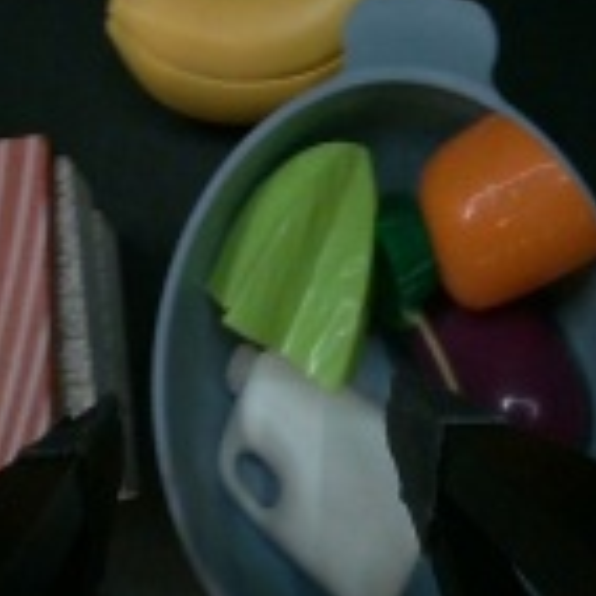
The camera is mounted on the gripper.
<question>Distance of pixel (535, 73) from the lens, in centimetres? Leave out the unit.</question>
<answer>23.8</answer>
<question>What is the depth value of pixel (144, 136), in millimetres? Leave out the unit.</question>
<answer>242</answer>
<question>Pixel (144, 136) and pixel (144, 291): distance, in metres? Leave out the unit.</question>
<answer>0.044</answer>
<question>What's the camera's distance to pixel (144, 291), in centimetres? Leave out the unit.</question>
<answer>23.4</answer>
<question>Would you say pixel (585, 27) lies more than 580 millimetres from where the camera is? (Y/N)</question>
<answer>N</answer>
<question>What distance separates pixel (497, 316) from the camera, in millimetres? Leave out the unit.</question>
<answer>194</answer>
